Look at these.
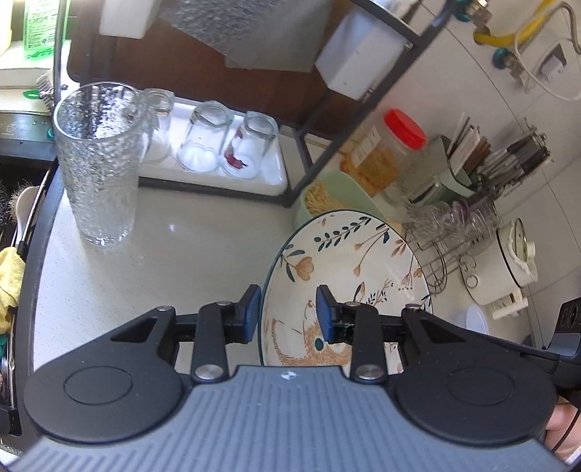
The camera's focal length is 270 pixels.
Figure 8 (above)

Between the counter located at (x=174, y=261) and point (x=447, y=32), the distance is 53 centimetres.
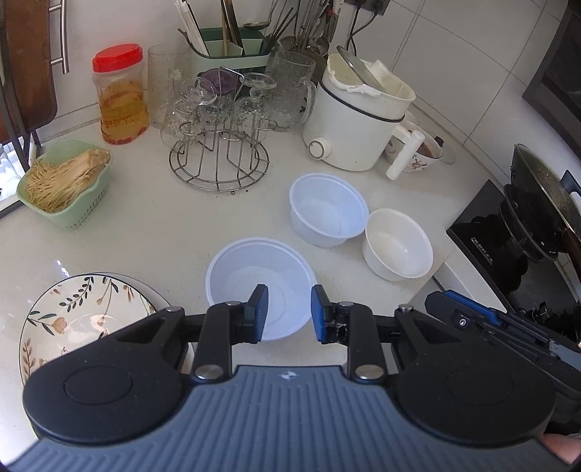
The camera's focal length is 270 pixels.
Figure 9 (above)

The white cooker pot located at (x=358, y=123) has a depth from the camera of 42 centimetres.
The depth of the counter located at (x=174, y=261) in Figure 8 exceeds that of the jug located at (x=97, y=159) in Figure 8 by 13 centimetres.
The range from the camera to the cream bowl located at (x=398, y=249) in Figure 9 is 41 centimetres.
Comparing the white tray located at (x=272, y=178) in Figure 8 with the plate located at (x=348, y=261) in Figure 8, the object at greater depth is the white tray.
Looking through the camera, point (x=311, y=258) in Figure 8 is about 20 centimetres away.
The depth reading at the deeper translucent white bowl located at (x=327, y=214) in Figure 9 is 42 centimetres.
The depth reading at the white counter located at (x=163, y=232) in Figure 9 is 33 centimetres.
